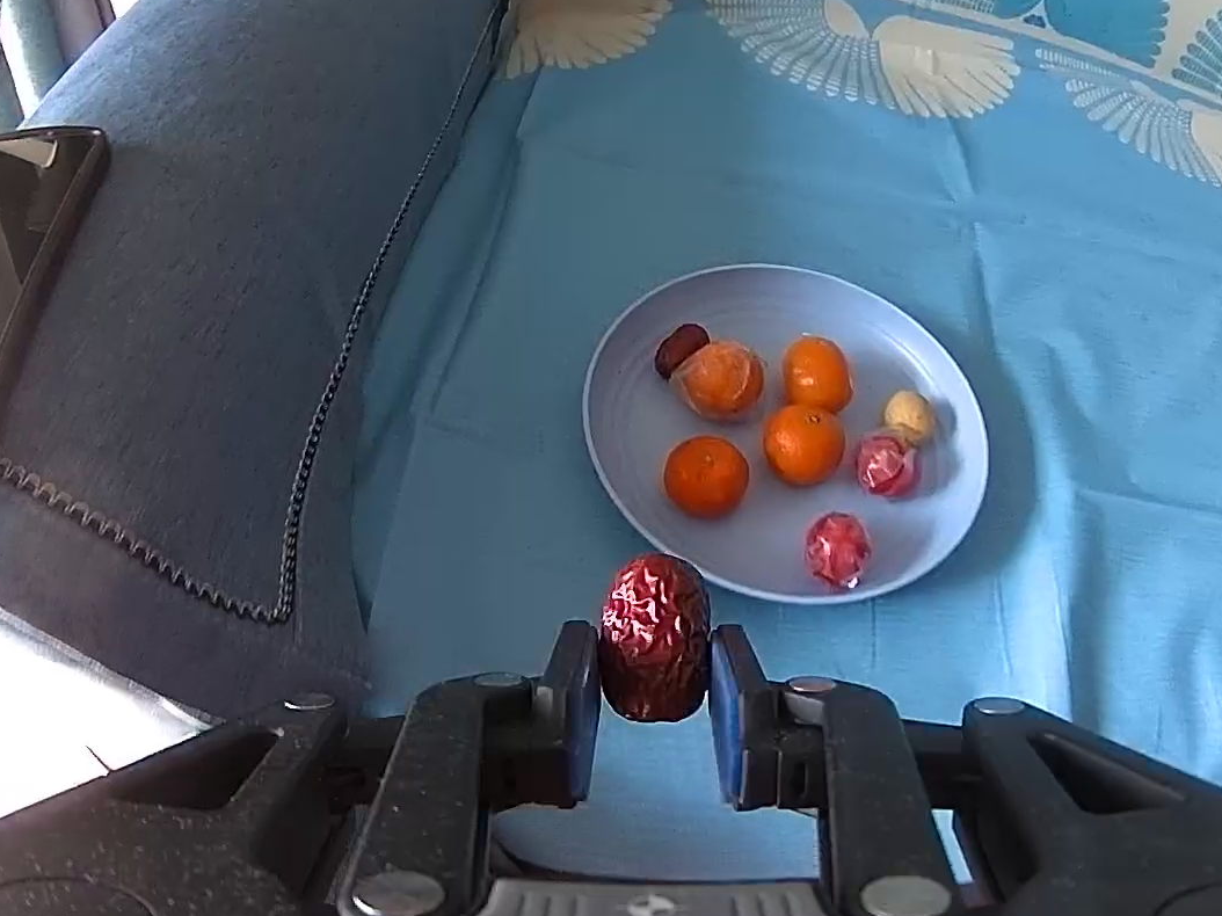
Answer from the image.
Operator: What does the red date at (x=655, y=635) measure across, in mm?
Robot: 18 mm.
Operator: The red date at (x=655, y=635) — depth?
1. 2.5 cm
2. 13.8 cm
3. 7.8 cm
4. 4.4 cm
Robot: 2
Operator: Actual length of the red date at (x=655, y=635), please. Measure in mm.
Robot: 29 mm.
